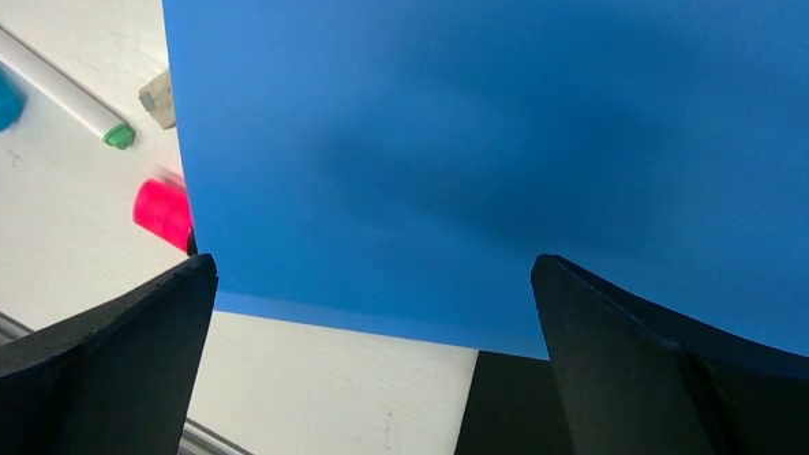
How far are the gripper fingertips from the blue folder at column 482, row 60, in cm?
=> ~7.7 centimeters
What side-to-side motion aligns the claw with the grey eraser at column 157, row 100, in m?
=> left by 0.093 meters
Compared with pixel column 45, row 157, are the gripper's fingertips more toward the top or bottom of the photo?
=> bottom
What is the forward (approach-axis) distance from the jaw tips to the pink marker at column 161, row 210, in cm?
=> ~7.4 centimeters
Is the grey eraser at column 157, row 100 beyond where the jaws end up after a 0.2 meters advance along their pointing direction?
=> no
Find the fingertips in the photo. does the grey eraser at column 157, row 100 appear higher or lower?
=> higher
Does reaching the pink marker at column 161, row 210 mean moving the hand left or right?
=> left
